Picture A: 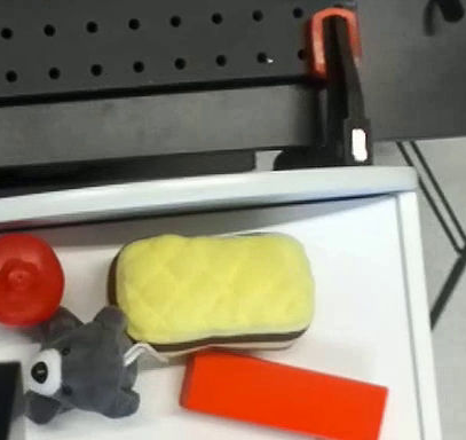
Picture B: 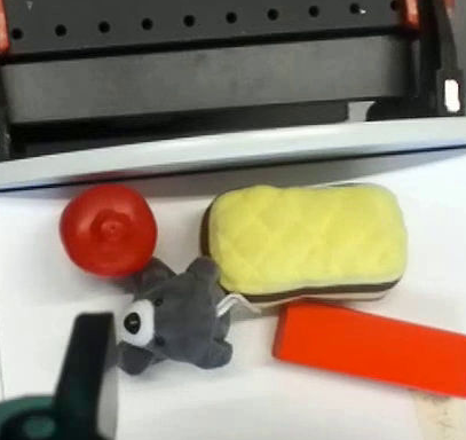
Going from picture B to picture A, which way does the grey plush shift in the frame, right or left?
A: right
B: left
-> B
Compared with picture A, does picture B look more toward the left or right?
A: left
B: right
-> A
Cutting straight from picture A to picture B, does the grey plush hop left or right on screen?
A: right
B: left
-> A
